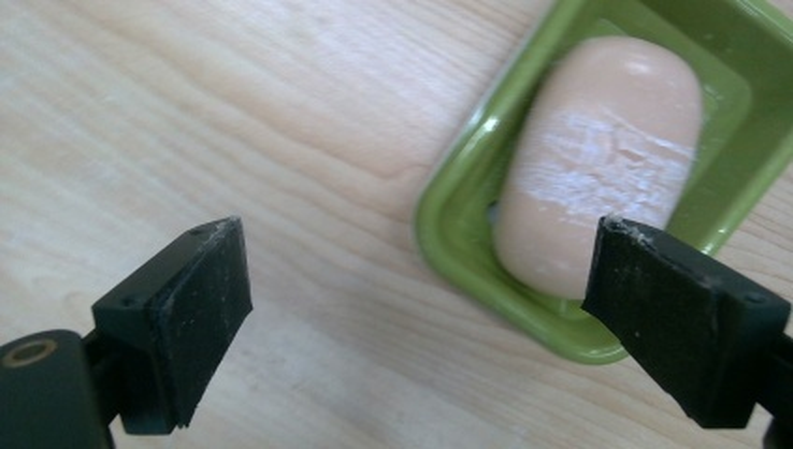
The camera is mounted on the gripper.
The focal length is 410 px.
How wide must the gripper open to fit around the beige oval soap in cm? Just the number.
5.6
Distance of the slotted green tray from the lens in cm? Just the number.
13.6
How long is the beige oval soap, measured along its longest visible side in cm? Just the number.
8.7
